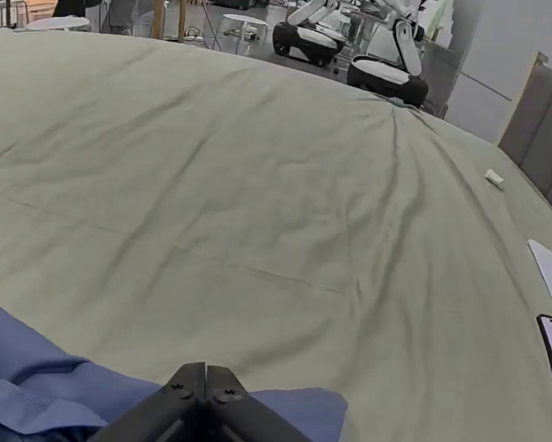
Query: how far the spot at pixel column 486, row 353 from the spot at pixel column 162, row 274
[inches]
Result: Just about 12.9 in.
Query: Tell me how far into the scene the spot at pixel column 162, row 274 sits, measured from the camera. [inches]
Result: It's 9.9 in away.
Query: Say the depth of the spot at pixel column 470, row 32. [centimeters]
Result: Roughly 239.7 cm from the viewpoint.
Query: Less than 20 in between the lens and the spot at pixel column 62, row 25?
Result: no
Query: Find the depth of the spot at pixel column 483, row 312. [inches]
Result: It's 13.1 in away.
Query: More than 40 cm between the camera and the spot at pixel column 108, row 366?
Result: no
